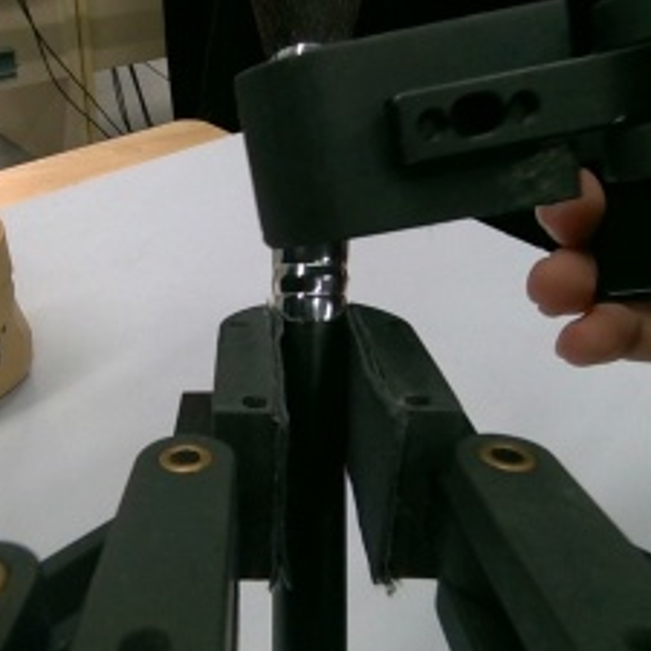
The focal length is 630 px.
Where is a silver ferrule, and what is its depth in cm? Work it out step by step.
Location: (308, 267)
Endpoints: (273, 282), (345, 282)
Span in the image = 345 - 273 = 72 px
True span ≈ 1.0 cm
Distance from the camera = focal length * true span / span in the image = 630 * 1.0 / 72 = 8.8 cm
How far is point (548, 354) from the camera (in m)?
0.343
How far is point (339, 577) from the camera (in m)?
0.086
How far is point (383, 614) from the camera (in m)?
0.225
